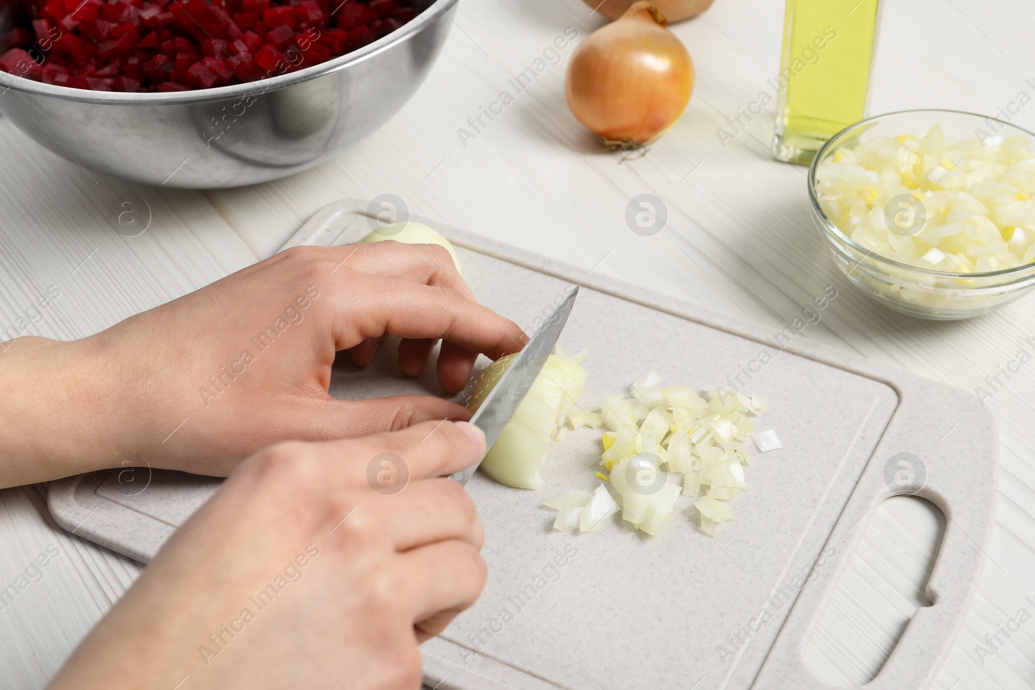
longest dimension the chopped onion @ (530, 418)
Options: 0.037 meters | 0.066 meters | 0.021 meters
=> 0.066 meters
Does the width of the chopped onion @ (530, 418) exceed 0.02 meters?
Options: No | Yes
=> Yes
What's the camera depth reading for the chopped onion @ (530, 418)?
Options: 0.601 meters | 1.100 meters
=> 0.601 meters
Give the depth of the knife @ (519, 379) relative to the camera.
Options: 0.284 meters | 1.217 meters | 0.587 meters
=> 0.587 meters
